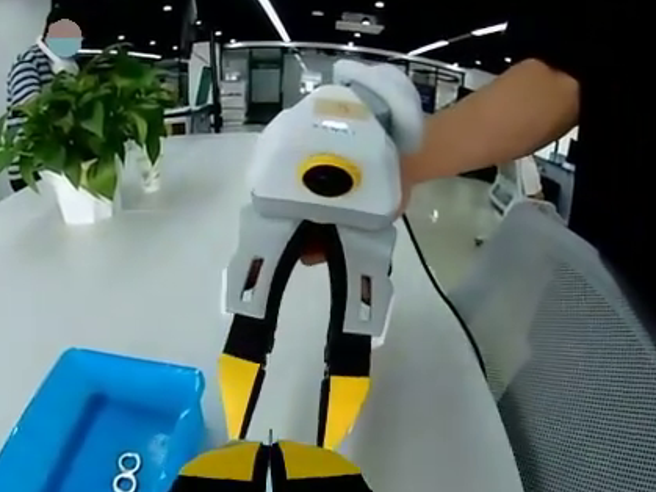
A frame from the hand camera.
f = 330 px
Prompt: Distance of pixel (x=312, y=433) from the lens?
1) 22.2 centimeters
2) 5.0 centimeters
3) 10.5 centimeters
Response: 1

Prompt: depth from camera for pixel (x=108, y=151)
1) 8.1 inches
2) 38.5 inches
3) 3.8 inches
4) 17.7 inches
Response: 4

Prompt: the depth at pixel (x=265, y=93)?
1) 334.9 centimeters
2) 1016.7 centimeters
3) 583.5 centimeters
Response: 3

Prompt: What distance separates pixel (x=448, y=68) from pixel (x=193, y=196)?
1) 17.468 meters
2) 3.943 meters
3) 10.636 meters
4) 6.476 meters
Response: 4

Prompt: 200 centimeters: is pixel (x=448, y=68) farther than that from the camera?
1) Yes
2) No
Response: 1

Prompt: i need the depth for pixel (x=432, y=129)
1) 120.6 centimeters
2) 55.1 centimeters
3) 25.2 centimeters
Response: 3

